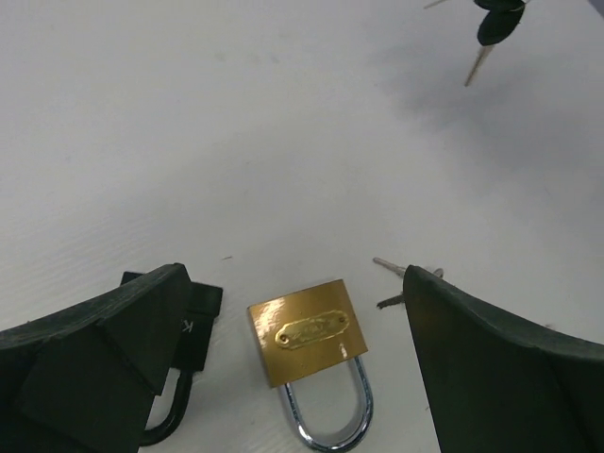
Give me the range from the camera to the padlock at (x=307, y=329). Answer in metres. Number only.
0.228
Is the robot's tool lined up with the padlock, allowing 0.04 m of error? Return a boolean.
false
